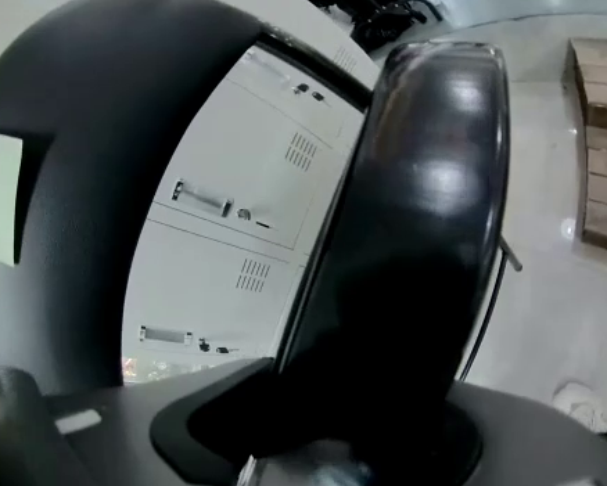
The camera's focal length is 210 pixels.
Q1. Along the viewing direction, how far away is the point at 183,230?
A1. 353 mm

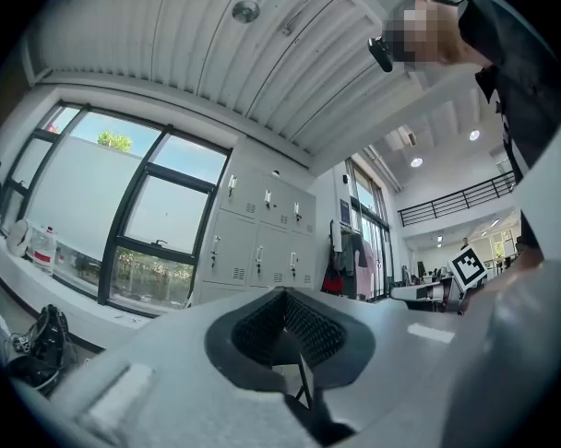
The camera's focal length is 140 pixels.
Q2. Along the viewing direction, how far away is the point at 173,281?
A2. 1147 mm

